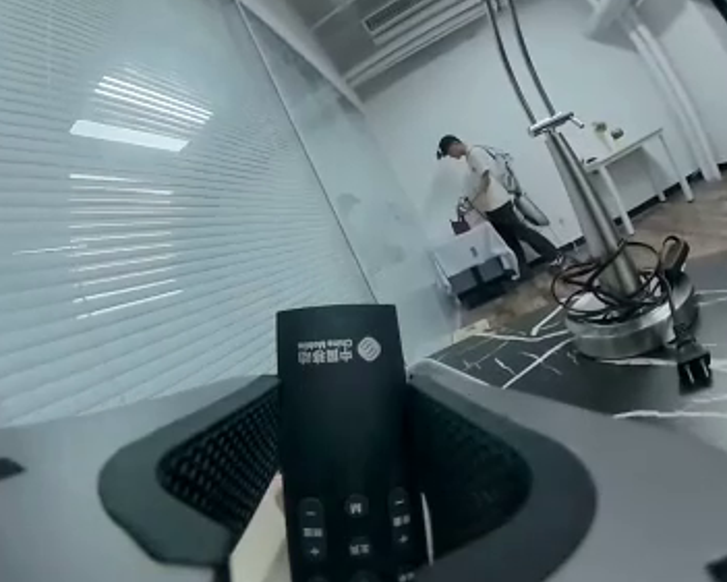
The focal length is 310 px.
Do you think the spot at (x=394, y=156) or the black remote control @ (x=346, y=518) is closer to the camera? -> the black remote control @ (x=346, y=518)
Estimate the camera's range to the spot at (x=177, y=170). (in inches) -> 21.4 in
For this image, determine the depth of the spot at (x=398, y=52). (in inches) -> 107.0 in
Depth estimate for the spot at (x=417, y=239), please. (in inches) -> 103.2 in
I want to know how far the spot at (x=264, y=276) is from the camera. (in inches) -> 27.6 in
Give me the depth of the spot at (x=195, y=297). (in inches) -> 20.2 in
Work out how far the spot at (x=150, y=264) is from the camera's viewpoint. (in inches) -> 17.6 in
